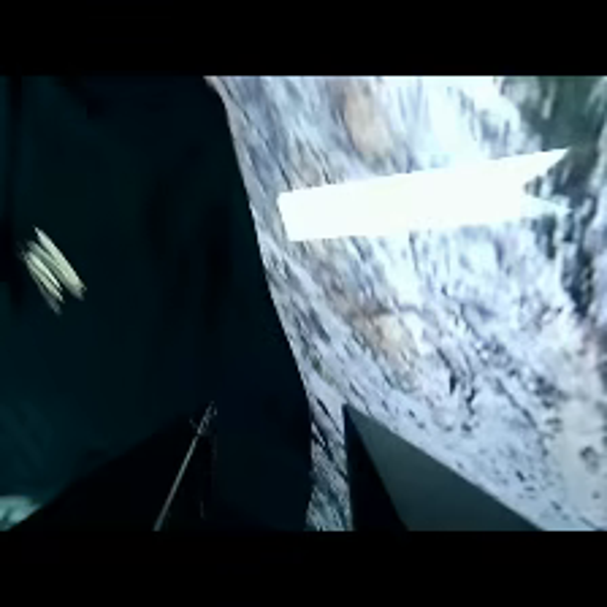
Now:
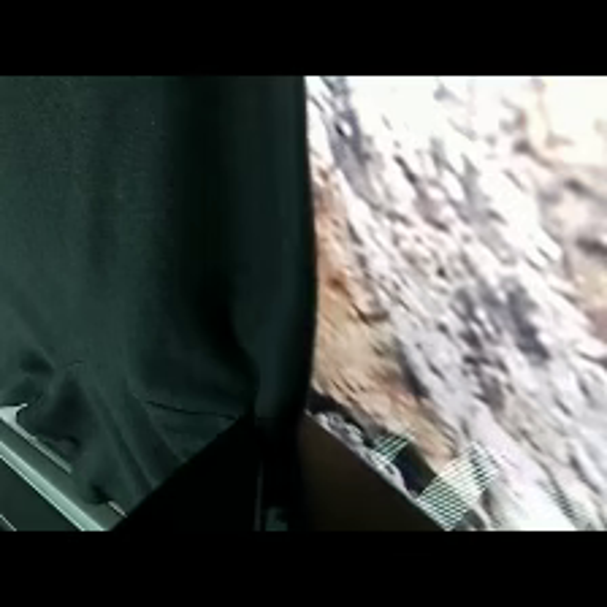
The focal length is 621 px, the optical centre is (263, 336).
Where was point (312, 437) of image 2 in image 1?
on the gripper
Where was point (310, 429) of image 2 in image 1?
on the gripper
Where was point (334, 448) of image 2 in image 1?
on the gripper
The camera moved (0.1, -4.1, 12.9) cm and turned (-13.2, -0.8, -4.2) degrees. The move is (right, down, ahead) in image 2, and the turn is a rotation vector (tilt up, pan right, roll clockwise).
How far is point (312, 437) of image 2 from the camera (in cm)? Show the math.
Match in image 1: it moves with the camera, so can't triangulate
Estimated depth ≈ 13.9 cm
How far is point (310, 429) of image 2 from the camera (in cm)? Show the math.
Match in image 1: it moves with the camera, so can't triangulate
Estimated depth ≈ 14.3 cm
